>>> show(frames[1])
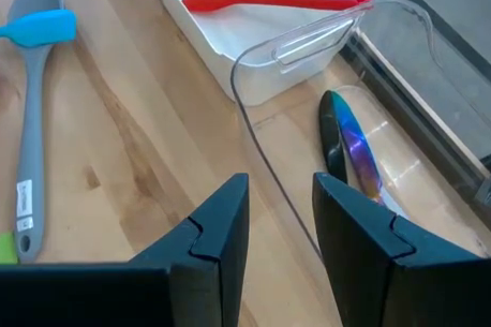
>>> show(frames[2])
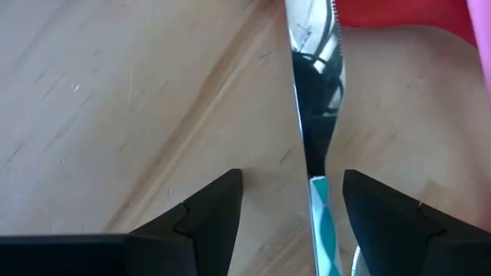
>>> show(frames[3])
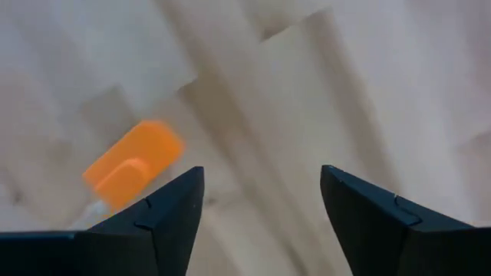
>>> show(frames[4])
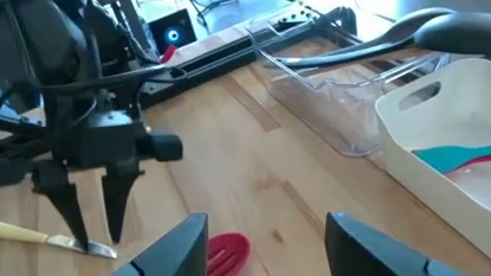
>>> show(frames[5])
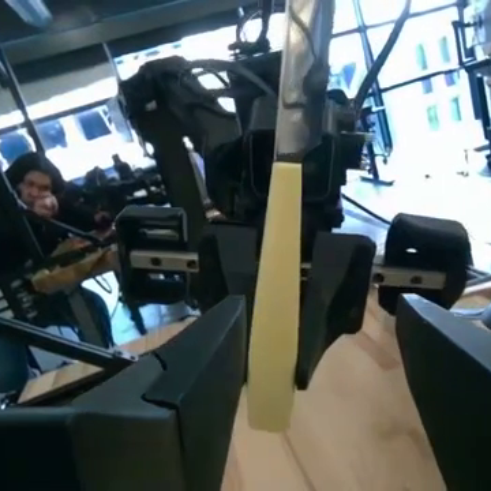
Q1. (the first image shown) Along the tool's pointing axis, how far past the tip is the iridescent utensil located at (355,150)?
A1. 20.1 centimetres

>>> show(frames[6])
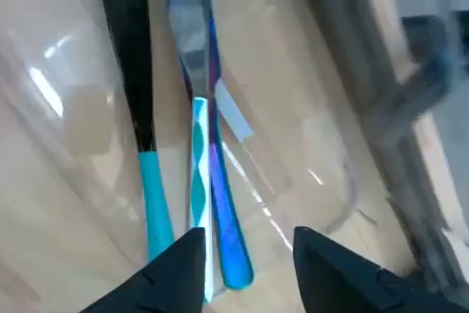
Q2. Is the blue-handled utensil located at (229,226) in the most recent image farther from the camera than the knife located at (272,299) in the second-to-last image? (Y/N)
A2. Y

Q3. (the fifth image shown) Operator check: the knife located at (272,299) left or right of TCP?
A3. left

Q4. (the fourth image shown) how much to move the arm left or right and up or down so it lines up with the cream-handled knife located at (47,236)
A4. 24.7 centimetres left; 19.4 centimetres down

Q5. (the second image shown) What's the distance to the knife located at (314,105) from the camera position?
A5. 8.9 centimetres

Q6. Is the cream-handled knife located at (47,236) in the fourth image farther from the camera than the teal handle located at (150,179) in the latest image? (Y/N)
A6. Y

